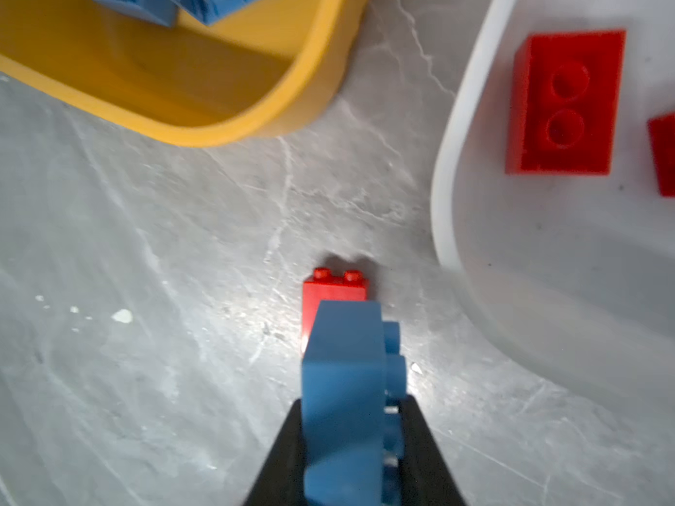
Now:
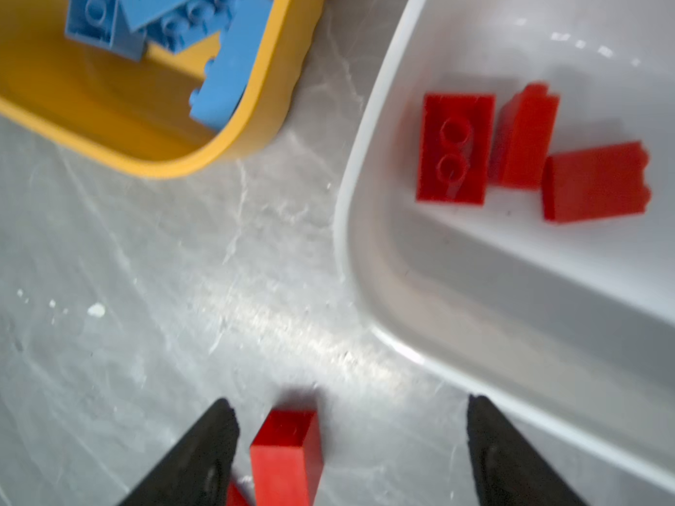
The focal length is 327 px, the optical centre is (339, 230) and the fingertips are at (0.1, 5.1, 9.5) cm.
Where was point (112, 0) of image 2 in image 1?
out of view
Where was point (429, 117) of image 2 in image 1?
[535, 64]
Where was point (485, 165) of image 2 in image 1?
[612, 122]
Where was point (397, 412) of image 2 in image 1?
[476, 433]
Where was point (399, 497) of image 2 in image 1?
out of view
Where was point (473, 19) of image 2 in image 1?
out of view
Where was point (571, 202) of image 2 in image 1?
out of view
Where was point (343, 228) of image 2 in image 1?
[447, 209]
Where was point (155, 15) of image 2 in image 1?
out of view
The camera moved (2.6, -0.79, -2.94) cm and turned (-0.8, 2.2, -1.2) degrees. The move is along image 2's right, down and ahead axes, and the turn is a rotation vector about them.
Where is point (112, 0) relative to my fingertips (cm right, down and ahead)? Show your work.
Same point in image 1: out of view, so can't triangulate
Depth ≈ 17.2 cm
Right of the camera ≈ -12.1 cm
Down from the camera ≈ -11.3 cm
From the fingertips = (right, down, depth) - fingertips = (-12.1, -11.3, 17.2) - (0.1, 5.1, 9.5) = (-12.2, -16.4, 7.7) cm
Between the fingers? no
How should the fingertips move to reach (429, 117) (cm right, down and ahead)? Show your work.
Same point in image 1: (535, 64)
Lens distortion: small
Without the rotation = (535, 64) rotated by (0.8, -2.2, 1.2) degrees = (523, 66)
Disparity in x = 523 - 429 = 94 px
Pixels from centre = 523 - 339 = 184 px
Depth = (focal length · move right - pixels from centre · move ahead) / disparity = (327 · 2.6 - 184 · (-2.94)) / 94 = (850.2 - (-540.96)) / 94 = 1391.16 / 94 = 14.8 cm
Right of the camera ≈ 4.0 cm
Down from the camera ≈ -4.8 cm
From the fingertips = (right, down, depth) - fingertips = (4.0, -4.8, 14.8) - (0.1, 5.1, 9.5) = (3.9, -9.9, 5.3) cm
Between the fingers? no
